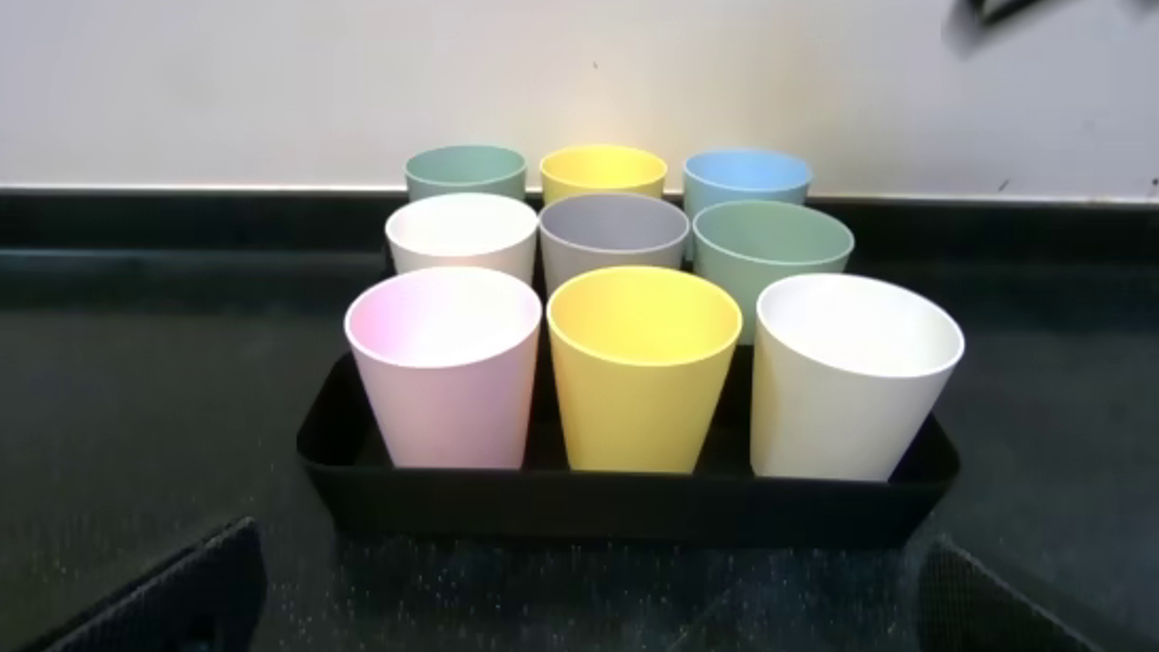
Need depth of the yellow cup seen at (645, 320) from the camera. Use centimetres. 31.8
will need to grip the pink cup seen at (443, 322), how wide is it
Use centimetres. 6.6
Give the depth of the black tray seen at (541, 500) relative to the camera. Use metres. 0.276
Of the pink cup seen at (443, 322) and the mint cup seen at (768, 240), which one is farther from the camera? mint cup
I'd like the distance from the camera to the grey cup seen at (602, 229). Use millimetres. 403
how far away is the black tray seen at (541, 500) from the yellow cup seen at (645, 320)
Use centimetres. 9.8
